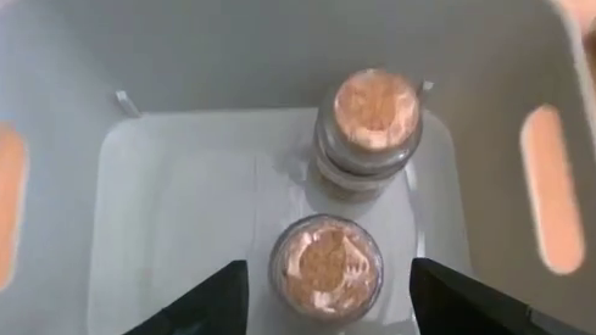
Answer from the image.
[request] To center the grey plastic tray located at <21, 79> on the gripper's axis, what sideways and vertical motion is required in cm?
[reply] Lining up the fingers on the grey plastic tray located at <21, 79> means moving them 10.6 cm left and 5.1 cm up.
[request] How much does the wrist need to advance for the fingertips to be even with the grey plastic tray located at <21, 79> in cm?
[reply] The along-axis distance from the fingertips to the grey plastic tray located at <21, 79> works out to 5.2 cm.
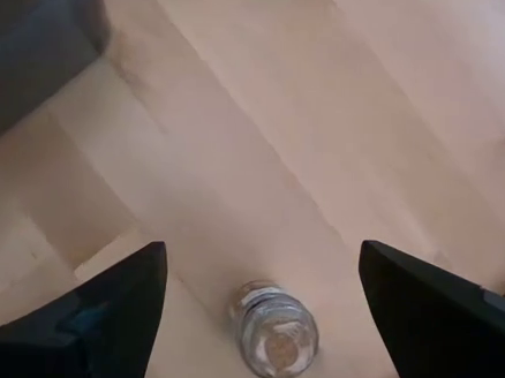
[request] To center the small round jar on the gripper's axis, what sideways and vertical motion is required in cm?
[reply] Lining up the fingers on the small round jar means moving them 1.0 cm right and 6.9 cm down.
[request] How much does the wrist need to advance for the fingertips to be even with the small round jar in cm?
[reply] The along-axis distance from the fingertips to the small round jar works out to 4.8 cm.
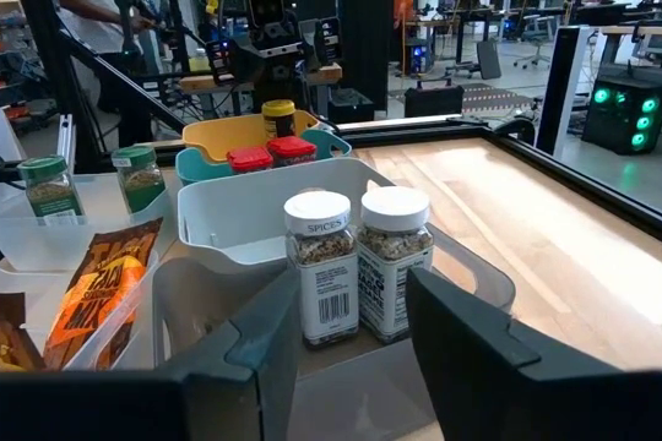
[request] To center the orange-red pouch located at <107, 288> on the gripper's axis, what sideways and vertical motion is required in cm?
[reply] Lining up the fingers on the orange-red pouch located at <107, 288> means moving them 15.9 cm left and 9.1 cm down.
[request] How much does the wrist need to advance for the fingertips to be even with the orange-red pouch located at <107, 288> in cm?
[reply] The along-axis distance from the fingertips to the orange-red pouch located at <107, 288> works out to 15.2 cm.
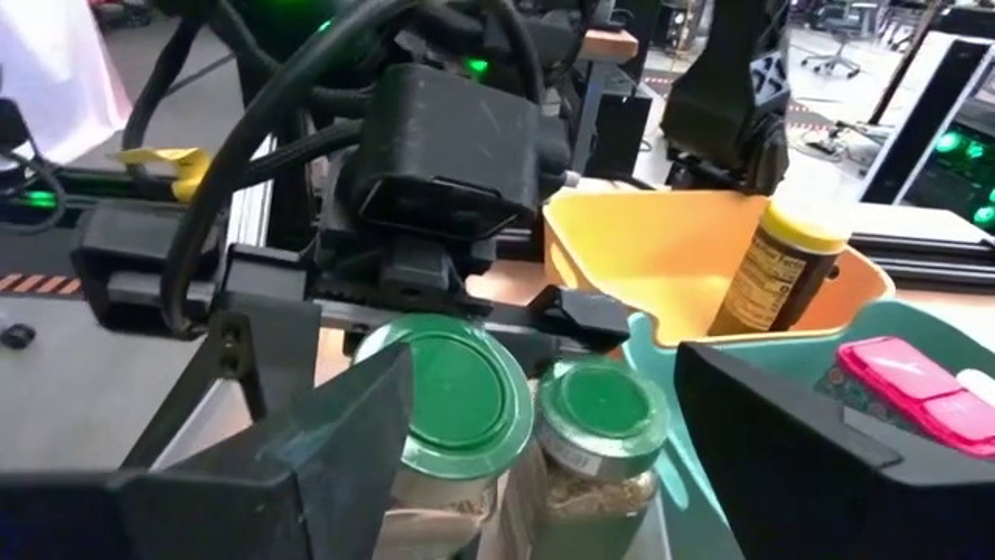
[request] How much does the wrist need to advance for the fingertips to be even with the yellow-labelled jar located at <785, 273> in cm?
[reply] The along-axis distance from the fingertips to the yellow-labelled jar located at <785, 273> works out to 19.6 cm.
